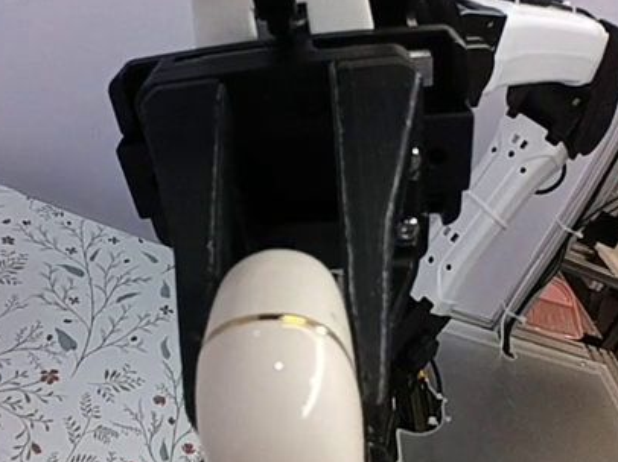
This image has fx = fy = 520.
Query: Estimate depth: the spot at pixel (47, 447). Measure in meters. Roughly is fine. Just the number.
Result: 0.36
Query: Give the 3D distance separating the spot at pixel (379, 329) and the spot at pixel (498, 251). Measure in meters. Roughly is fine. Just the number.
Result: 0.68
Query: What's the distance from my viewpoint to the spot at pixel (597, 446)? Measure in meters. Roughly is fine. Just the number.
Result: 0.60
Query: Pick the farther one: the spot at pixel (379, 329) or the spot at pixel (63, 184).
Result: spot at pixel (63, 184)
